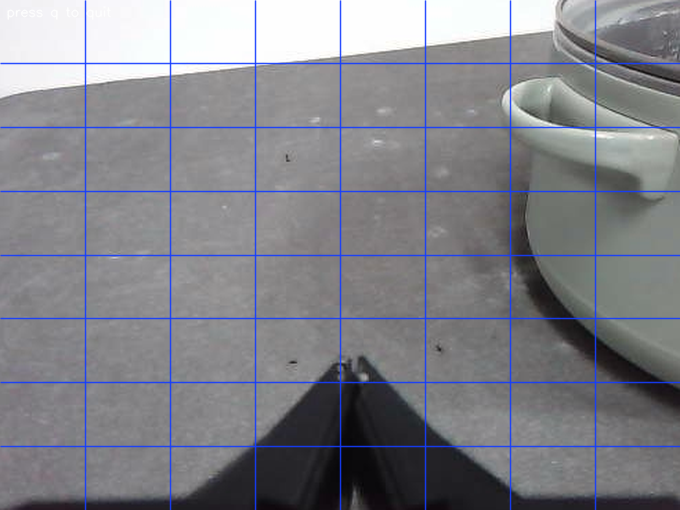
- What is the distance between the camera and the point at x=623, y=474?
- 241 millimeters.
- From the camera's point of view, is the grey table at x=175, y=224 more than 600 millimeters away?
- No.
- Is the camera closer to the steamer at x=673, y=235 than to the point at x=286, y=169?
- Yes.
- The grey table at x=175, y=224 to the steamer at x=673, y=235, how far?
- 320 millimeters.
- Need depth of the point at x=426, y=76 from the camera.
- 651 millimeters.
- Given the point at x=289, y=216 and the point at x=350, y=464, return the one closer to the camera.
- The point at x=350, y=464.
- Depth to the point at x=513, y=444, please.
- 259 millimeters.
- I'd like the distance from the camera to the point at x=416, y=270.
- 368 millimeters.
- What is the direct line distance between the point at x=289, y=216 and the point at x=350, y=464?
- 327 millimeters.
